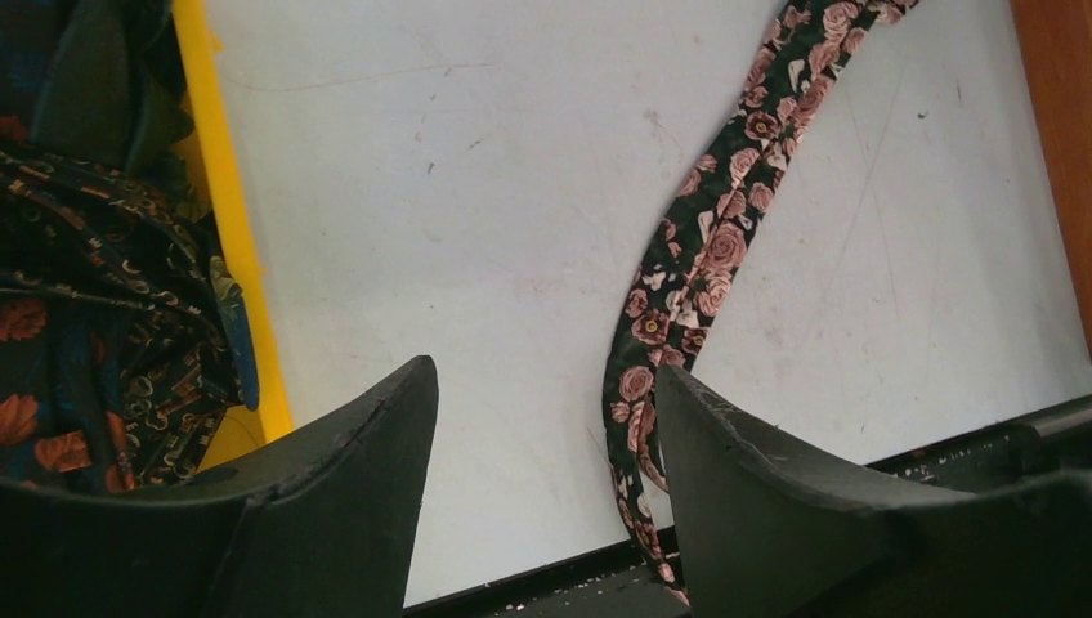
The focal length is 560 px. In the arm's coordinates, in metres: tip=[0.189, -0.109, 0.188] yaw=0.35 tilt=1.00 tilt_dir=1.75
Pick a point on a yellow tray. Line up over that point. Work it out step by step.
Yellow tray: pixel (240, 431)
Where the gripper would land: (466, 369)
Error right in the image ≈ -0.117 m
Error up in the image ≈ -0.032 m
Image right, in the arm's axes = (cos(yaw), sin(yaw)) = (cos(0.35), sin(0.35)) = (0.939, 0.343)
Image up, in the arm's axes = (-sin(yaw), cos(yaw)) = (-0.343, 0.939)
Move = error right × image right + error up × image up = -0.117 × (0.939, 0.343) + (-0.032) × (-0.343, 0.939) = (-0.099, -0.070) m
New position = tip + move = (0.189, -0.109) + (-0.099, -0.070) = (0.090, -0.179) m
Distance to move = √((-0.099)² + (-0.070)²) = 0.121 m
Lined up to begin with (within 0.02 m)? 0.121 ≥ 0.02, so no
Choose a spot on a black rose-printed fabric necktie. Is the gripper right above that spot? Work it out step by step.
Black rose-printed fabric necktie: pixel (696, 251)
Where the gripper would land: (466, 369)
Error right in the image ≈ 0.148 m
Error up in the image ≈ 0.076 m
Image right, in the arm's axes = (cos(yaw), sin(yaw)) = (cos(0.35), sin(0.35)) = (0.939, 0.343)
Image up, in the arm's axes = (-sin(yaw), cos(yaw)) = (-0.343, 0.939)
Move = error right × image right + error up × image up = 0.148 × (0.939, 0.343) + 0.076 × (-0.343, 0.939) = (0.113, 0.122) m
New position = tip + move = (0.189, -0.109) + (0.113, 0.122) = (0.302, 0.013) m
Distance to move = √(0.113² + 0.122²) = 0.166 m
Lined up (within 0.02 m)? 0.166 ≥ 0.02, so no
